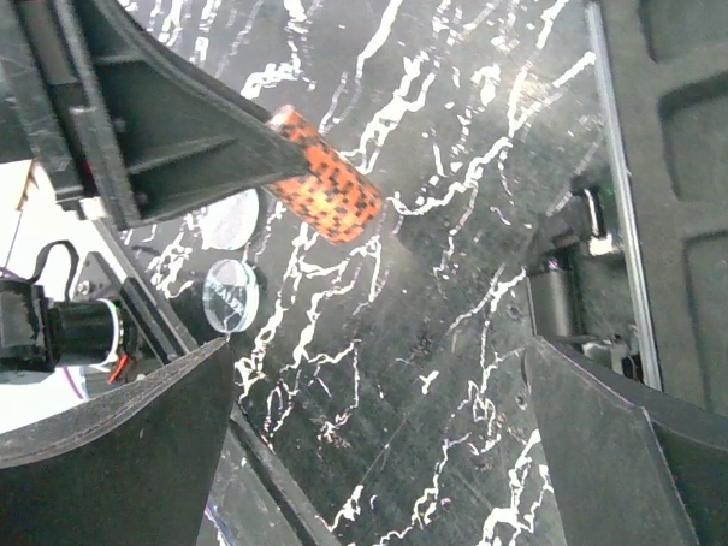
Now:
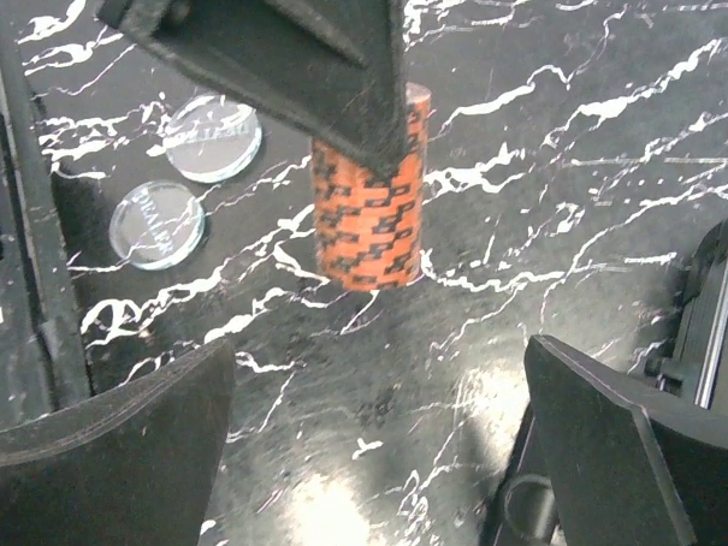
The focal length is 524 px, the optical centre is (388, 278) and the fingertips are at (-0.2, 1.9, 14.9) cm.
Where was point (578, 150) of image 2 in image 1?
[465, 14]
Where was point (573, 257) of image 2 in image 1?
[507, 116]
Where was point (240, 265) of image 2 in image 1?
[288, 291]
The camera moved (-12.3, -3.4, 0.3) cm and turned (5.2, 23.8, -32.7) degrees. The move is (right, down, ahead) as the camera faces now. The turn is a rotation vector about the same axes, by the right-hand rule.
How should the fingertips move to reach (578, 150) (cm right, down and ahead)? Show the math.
Same point in image 1: (465, 14)
Lens distortion: small
With the camera's turn undone = (465, 14) rotated by (-5.2, -23.8, 32.7) degrees = (369, 94)
Disparity in x = 369 - 578 = -209 px
Pixels from centre = 369 - 388 = -19 px
Depth = (focal length * move right - pixels from centre * move ahead) / disparity = (524 * (-12.3) - (-19) * 0.3) / (-209) = (-6445.2 - (-5.7)) / (-209) = -6439.5 / (-209) = 30.8 cm
Right of the camera = (x - centre x) * depth / focal length = (578 - 388) * 30.8 / 524 = 11.2 cm
Down from the camera = (y - centre y) * depth / focal length = (150 - 278) * 30.8 / 524 = -7.5 cm
Offset = (right, down, depth) - fingertips = (11.2, -7.5, 30.8) - (-0.2, 1.9, 14.9) = (11.4, -9.4, 15.9) cm
Between the fingers? no
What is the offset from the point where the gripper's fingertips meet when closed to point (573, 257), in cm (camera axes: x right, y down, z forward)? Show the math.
Same point in image 1: (507, 116)
Lens distortion: small
With the camera's turn undone = (507, 116) rotated by (-5.2, -23.8, 32.7) degrees = (350, 195)
Disparity in x = 350 - 573 = -223 px
Pixels from centre = 350 - 388 = -38 px
Depth = (focal length * move right - pixels from centre * move ahead) / disparity = (524 * (-12.3) - (-38) * 0.3) / (-223) = (-6445.2 - (-11.4)) / (-223) = -6433.8 / (-223) = 28.9 cm
Right of the camera = (x - centre x) * depth / focal length = (573 - 388) * 28.9 / 524 = 10.2 cm
Down from the camera = (y - centre y) * depth / focal length = (257 - 278) * 28.9 / 524 = -1.2 cm
Offset = (right, down, depth) - fingertips = (10.2, -1.2, 28.9) - (-0.2, 1.9, 14.9) = (10.4, -3.1, 14.0) cm
Between the fingers? no
